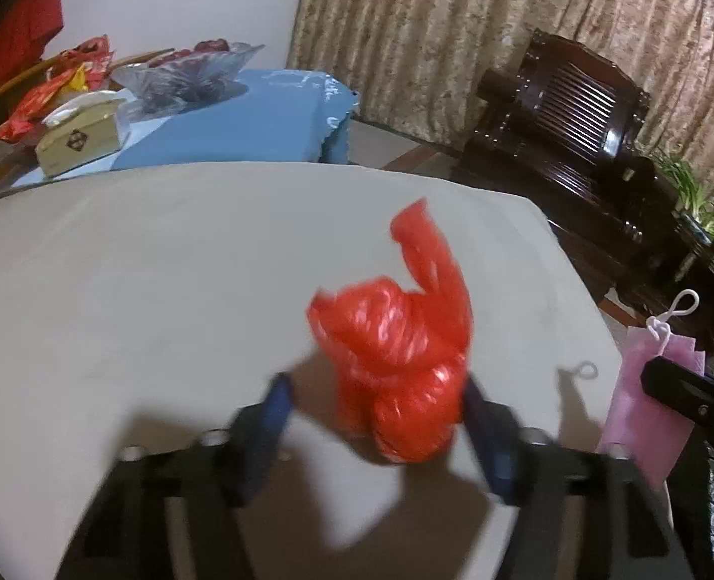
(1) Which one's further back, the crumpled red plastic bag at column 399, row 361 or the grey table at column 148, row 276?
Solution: Looks like the grey table.
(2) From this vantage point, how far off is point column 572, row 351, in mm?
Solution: The depth is 167 mm.
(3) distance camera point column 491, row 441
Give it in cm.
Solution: Approximately 7.3 cm.
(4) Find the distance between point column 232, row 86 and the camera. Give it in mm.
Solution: Roughly 421 mm from the viewpoint.
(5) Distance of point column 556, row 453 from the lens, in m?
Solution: Roughly 0.059 m.
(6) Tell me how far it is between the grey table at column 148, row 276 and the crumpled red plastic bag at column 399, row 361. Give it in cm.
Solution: Approximately 15.3 cm.
